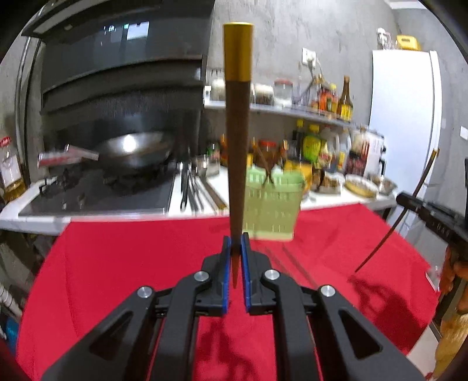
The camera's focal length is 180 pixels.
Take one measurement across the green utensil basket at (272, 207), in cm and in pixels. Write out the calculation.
Actual span ≈ 15.3 cm
Edge pixels: (270, 239), (275, 173)
Span in the image = √((275 - 270)² + (239 - 173)²) = 66 px
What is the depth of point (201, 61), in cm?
58.0
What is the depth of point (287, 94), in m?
0.673
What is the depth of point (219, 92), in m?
0.617
